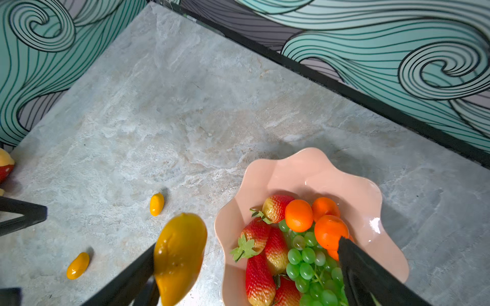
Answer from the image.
compared to the small yellow-orange oval fruit at (x=77, y=267), the fruit bowl at (x=303, y=175) is more to the right in this shot.
Moving the small yellow-orange oval fruit at (x=77, y=267) over to the round orange tangerine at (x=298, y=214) requires a horizontal shift in the frame to the right.
Considering only the image's vertical axis, the way the fruit bowl at (x=303, y=175) lies from the small yellow-orange oval fruit at (x=77, y=267) is up.
Toward the round orange tangerine, the small yellow-orange oval fruit at (x=77, y=267) must move in the image in this vertical direction: up.
